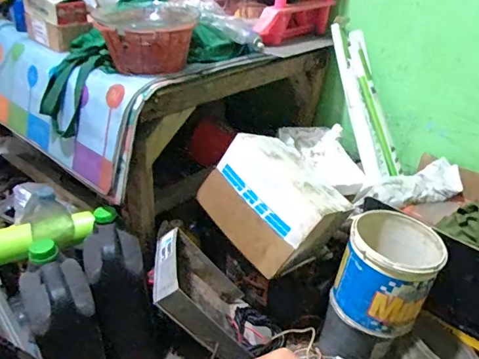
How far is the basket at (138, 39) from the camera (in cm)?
84.6
